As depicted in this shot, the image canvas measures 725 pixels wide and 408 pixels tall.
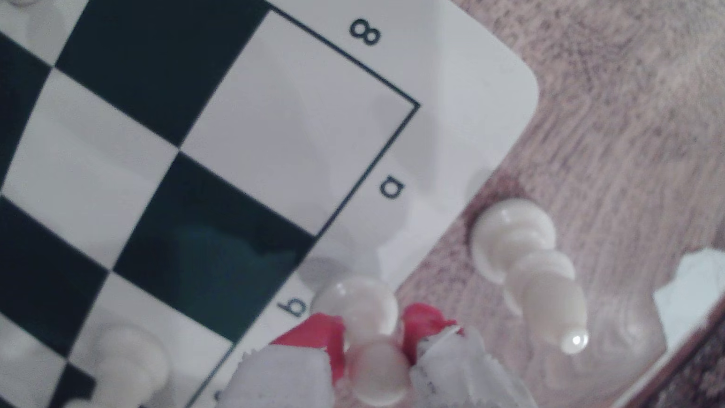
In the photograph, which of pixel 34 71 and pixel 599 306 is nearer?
pixel 34 71

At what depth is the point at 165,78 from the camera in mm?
113

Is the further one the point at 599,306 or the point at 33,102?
the point at 599,306

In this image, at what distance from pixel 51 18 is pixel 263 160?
2.37 inches

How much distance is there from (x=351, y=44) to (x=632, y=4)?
0.07 m

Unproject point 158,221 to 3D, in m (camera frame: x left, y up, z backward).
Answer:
(0.046, -0.004, -0.125)

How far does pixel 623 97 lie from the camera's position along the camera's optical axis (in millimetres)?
121

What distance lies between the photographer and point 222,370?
0.461ft

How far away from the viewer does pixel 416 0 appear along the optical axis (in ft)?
0.36

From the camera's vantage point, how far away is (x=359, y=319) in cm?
11.4

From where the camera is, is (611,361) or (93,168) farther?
(611,361)

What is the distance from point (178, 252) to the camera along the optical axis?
5.02 inches

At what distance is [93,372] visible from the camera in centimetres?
14.0

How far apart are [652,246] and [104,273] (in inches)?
5.49

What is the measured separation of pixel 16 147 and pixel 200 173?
49 mm

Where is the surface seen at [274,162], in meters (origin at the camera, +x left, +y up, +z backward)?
(0.018, 0.009, -0.121)

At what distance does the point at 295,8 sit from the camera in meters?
0.11

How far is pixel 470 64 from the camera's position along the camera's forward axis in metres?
0.12

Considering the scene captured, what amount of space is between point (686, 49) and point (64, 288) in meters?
0.17

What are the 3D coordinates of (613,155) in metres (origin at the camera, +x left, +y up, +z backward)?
(-0.059, 0.012, -0.125)

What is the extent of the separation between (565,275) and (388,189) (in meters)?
0.04
